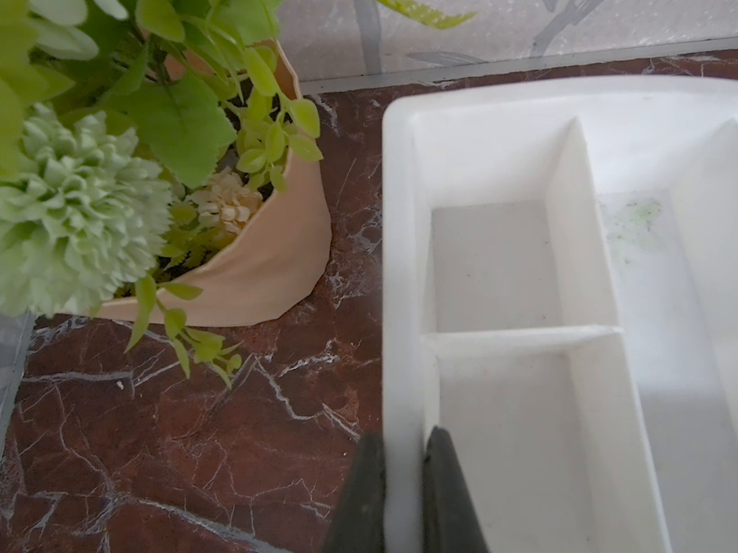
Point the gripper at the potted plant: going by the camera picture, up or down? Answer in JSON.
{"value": "up"}
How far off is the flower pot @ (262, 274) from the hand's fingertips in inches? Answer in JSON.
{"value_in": 6.8}
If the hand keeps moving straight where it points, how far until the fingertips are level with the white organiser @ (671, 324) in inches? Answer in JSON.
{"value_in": 2.5}
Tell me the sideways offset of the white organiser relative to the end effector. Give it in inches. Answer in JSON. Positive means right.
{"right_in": 4.3}
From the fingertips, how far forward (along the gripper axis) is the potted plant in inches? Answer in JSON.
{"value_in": 1.8}
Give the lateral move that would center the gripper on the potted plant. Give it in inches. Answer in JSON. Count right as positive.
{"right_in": -3.6}
